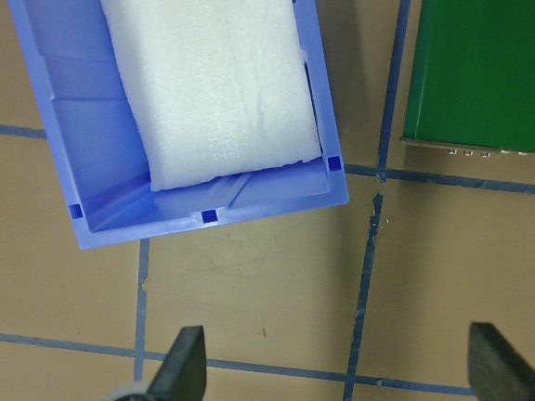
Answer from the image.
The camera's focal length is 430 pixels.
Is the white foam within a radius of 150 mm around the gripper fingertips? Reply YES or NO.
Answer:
NO
